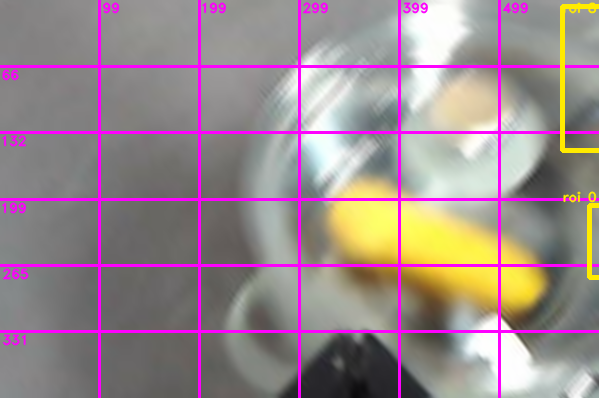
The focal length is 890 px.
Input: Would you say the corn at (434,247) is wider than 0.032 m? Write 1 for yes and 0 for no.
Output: 1
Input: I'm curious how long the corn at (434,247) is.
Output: about 0.135 m
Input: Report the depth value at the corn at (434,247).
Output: about 0.519 m
